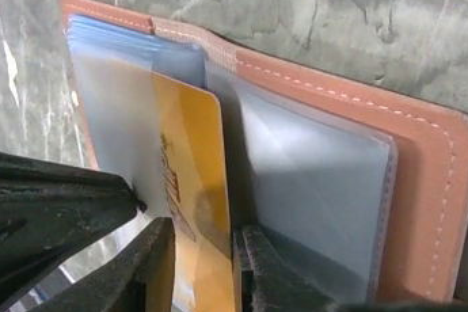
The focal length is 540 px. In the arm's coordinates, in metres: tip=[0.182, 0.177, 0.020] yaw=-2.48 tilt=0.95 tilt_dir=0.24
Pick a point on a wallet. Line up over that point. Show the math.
Wallet: at (438, 140)
Going straight down, the gripper lands at: (213, 223)
Gap right in the image ~ 0.054 m
Gap up in the image ~ 0.047 m
Image right, in the arm's axes = (cos(yaw), sin(yaw)) = (cos(-2.48), sin(-2.48)) = (-0.789, -0.614)
Image up, in the arm's axes = (-sin(yaw), cos(yaw)) = (0.614, -0.789)
Move = gap right * image right + gap up * image up = 0.054 * (-0.789, -0.614) + 0.047 * (0.614, -0.789) = (-0.014, -0.070) m
Target = tip + move = (0.182, 0.177) + (-0.014, -0.070) = (0.168, 0.107) m
Length of the move = sqrt((-0.014)**2 + (-0.070)**2) = 0.071 m
Lined up before moving (within 0.02 m)? 0.071 >= 0.02, so no
